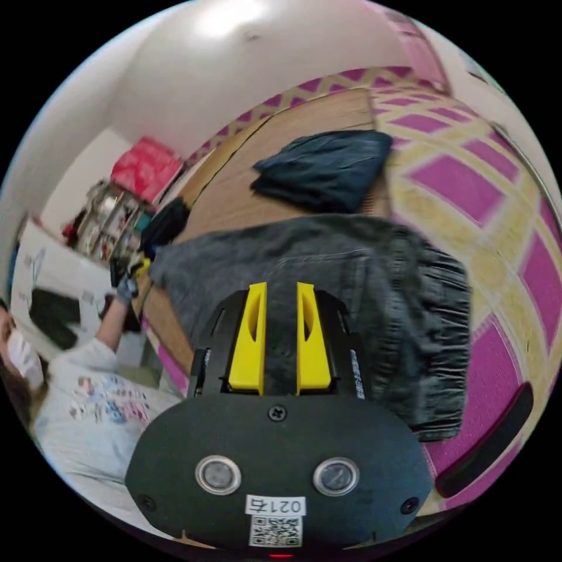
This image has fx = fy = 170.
which farther point 393,232 vs point 149,216: point 149,216
front-most of point 278,225, point 218,144: point 278,225
closer: point 193,194 or point 204,295: point 204,295
